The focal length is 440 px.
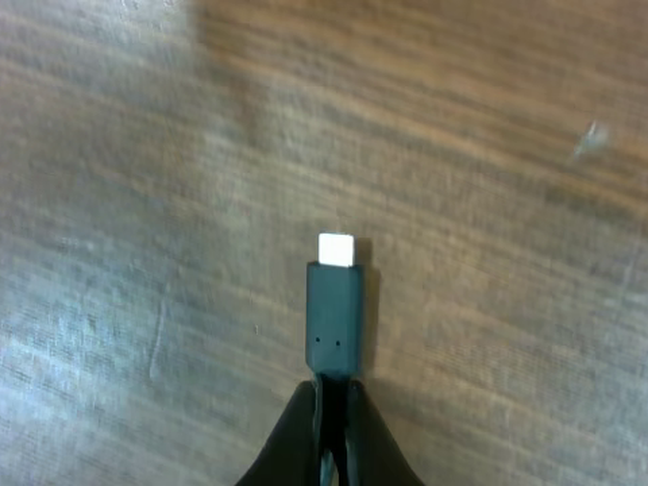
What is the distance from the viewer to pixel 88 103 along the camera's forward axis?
4.11 inches

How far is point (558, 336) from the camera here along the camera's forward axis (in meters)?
0.091

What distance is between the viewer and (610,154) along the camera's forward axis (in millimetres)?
87

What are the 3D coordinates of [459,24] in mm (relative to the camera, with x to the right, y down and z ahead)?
(28, -45, 90)

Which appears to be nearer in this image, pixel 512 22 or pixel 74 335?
pixel 512 22

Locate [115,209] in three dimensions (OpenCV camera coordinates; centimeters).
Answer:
(-5.0, -0.8, 10.5)

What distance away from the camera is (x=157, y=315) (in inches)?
4.15

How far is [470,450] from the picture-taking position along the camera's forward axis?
9.6cm

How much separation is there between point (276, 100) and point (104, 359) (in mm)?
75

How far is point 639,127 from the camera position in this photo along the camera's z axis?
86 millimetres

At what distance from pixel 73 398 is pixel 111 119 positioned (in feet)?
0.230

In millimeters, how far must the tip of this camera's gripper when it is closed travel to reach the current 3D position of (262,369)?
18

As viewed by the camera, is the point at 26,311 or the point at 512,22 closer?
the point at 512,22

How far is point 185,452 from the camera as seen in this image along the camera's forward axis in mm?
107

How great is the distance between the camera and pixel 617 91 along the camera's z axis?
0.086 meters

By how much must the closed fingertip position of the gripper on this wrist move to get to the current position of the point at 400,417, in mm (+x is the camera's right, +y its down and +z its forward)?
(16, 5, 3)

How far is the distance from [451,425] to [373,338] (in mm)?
26

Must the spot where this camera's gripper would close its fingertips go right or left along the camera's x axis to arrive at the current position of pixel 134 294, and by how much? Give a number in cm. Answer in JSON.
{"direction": "left", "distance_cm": 4.7}

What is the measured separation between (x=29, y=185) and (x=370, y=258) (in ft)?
0.282

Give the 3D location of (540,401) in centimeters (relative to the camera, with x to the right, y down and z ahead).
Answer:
(4.7, 3.4, 9.3)

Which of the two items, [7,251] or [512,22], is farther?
[7,251]

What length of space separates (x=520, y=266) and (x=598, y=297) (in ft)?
0.056

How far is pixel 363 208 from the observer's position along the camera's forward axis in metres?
0.096

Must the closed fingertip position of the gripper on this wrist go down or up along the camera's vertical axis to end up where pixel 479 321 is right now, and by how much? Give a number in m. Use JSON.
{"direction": "up", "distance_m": 0.018}
